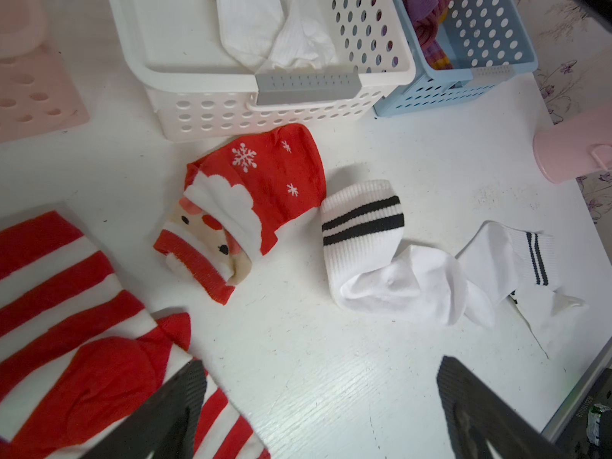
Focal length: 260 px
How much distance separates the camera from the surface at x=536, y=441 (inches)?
2.2 in
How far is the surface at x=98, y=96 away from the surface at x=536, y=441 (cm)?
29.4 cm
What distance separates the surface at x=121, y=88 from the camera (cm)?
21.3 cm
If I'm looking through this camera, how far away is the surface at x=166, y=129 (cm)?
19.8 cm
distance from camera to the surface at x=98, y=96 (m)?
0.206 m
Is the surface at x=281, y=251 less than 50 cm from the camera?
yes
